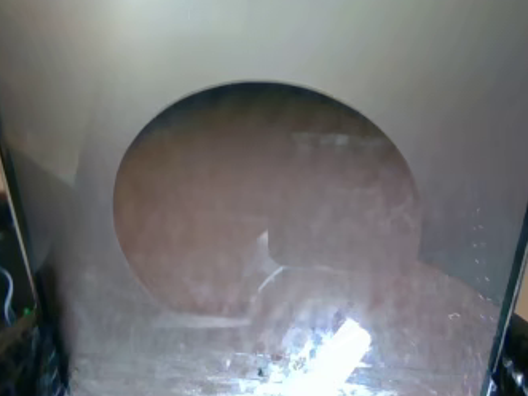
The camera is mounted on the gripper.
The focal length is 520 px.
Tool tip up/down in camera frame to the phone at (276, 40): Up
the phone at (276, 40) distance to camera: 0.068m
